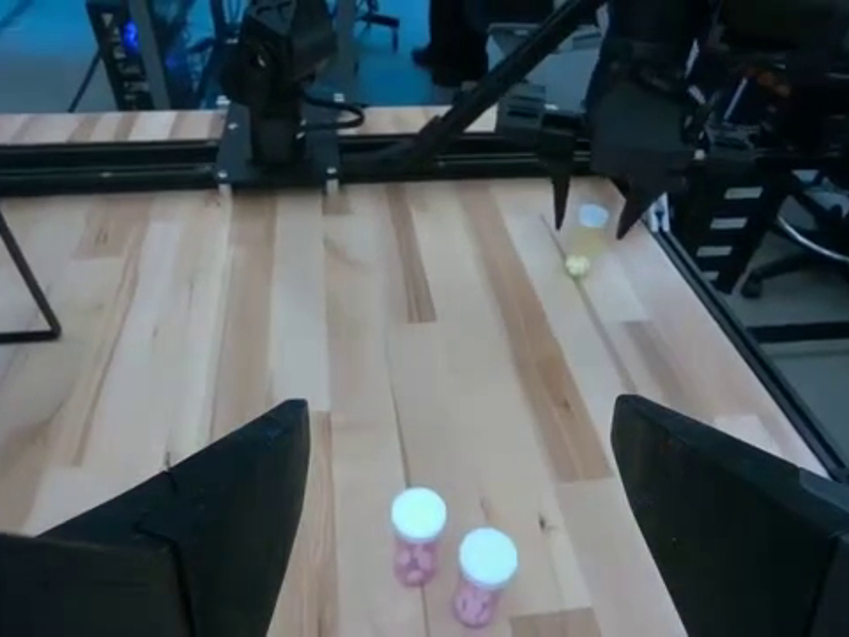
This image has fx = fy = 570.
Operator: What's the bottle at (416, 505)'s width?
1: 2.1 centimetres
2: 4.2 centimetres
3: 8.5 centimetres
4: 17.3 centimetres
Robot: 1
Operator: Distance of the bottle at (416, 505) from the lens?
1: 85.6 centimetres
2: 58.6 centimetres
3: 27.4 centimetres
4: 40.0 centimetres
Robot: 3
